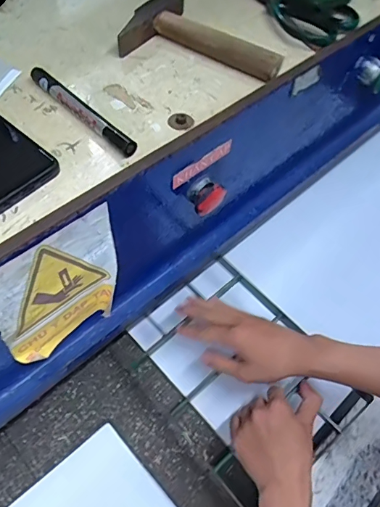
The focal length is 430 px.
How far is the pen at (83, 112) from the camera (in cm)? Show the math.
Edges: (31, 69), (134, 153)
True size parallel to the image plane ≈ 12.5 cm
Apparent size = √((134 - 31)² + (153 - 69)²) = 133 px
Distance from the camera = focal length · true size / apparent size = 430 · 12.5 / 133 = 40.4 cm
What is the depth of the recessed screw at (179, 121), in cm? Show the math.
Edges: (167, 122), (194, 122)
True size parallel to the image plane ≈ 2.6 cm
Apparent size = 194 - 167 = 27 px
Distance from the camera = focal length · true size / apparent size = 430 · 2.6 / 27 = 41.4 cm
